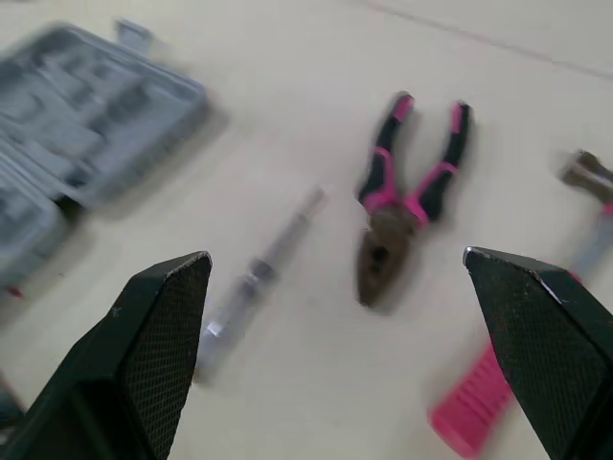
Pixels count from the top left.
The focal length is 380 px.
The spot at pixel 550,398 — depth?
=> I'd say 68mm.
What's the spatial distance between the spot at pixel 552,156 and the spot at pixel 62,69?
=> About 379mm.
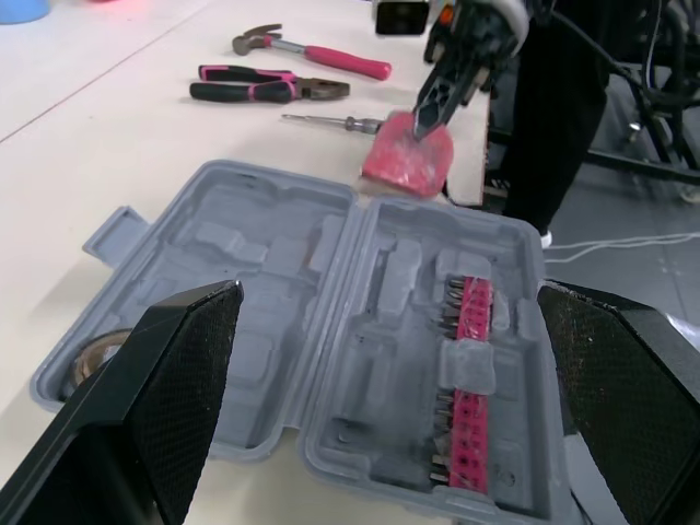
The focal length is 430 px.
The spot at pixel 88,391 — depth?
=> I'd say 59mm.
What's the spatial distance between the spot at pixel 342,392 and the spot at pixel 25,323?
=> About 180mm.
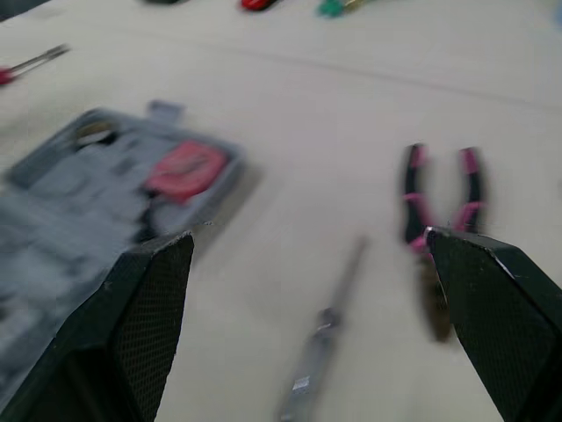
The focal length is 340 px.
The spot at pixel 169,239 — depth?
=> I'd say 89mm.
What's the spatial distance between the spot at pixel 104,145 and the spot at pixel 418,221?
=> About 291mm.
